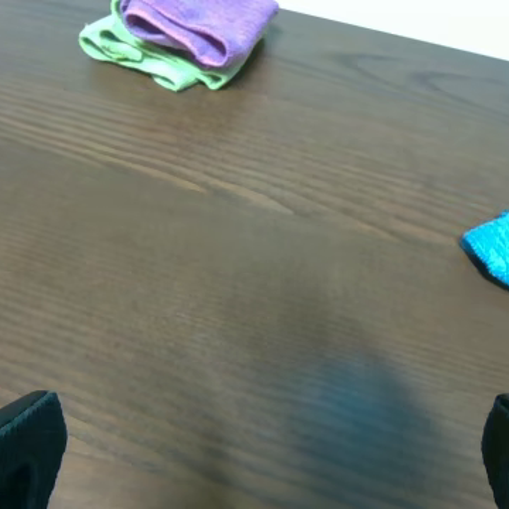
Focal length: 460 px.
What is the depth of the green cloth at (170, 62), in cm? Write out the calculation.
True size ≈ 12.4 cm
Edges: (91, 23), (218, 87)
Size in the image = √((218 − 91)² + (87 − 23)²) = 142 px
Distance = focal length × true size / size in the image = 460 × 12.4 / 142 = 40.2 cm
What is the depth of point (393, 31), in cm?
55.5
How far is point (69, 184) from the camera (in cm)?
30.6
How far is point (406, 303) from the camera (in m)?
0.278
